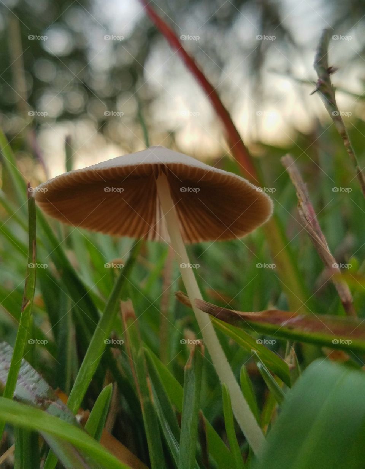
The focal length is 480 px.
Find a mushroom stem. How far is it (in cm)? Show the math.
Location: (205, 321)
Edges: (156, 181), (256, 450)
Size in pixels = √((256 − 156)² + (450 − 181)²) = 287 px
Real size ≈ 3.5 cm
Depth = focal length × real size ÷ size in pixels = 480 × 3.5 ÷ 287 = 5.9 cm
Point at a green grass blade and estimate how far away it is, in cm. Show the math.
Location: (259, 349)
Edges: (213, 318), (290, 378)
Size in pixels = √((290 − 213)² + (378 − 318)²) = 98 px
Real size ≈ 1.2 cm
Depth = focal length × real size ÷ size in pixels = 480 × 1.2 ÷ 98 = 5.9 cm
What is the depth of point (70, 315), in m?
0.068
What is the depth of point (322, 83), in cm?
5.8
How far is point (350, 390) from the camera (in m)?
0.039
